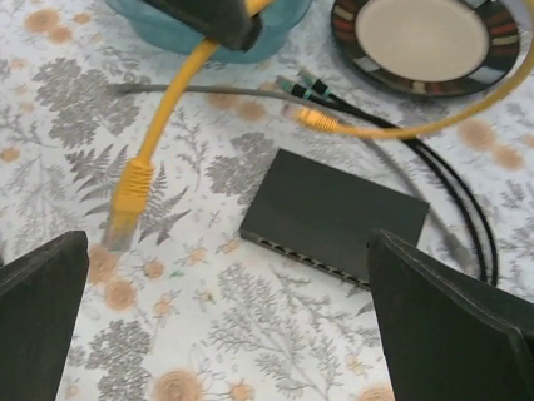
Operator: Tell me: right or left, which way does the plug have to move to be centred across the width of the photo? Return JSON.
Robot: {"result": "right"}
Operator: With the dark grey switch as the goal, is the required motion of the plug to the left or to the right in the image? Return JSON.
Robot: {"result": "right"}
Operator: For the plug to reach the dark grey switch, which depth direction relative to the camera is needed: farther or closer? Return JSON.
Robot: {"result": "farther"}
